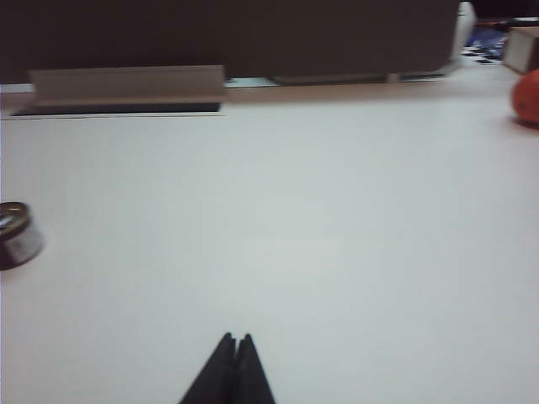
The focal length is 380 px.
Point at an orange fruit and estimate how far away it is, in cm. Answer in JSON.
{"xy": [525, 96], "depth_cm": 53.6}
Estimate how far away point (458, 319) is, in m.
0.27
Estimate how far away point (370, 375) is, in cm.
23.6
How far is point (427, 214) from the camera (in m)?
0.38
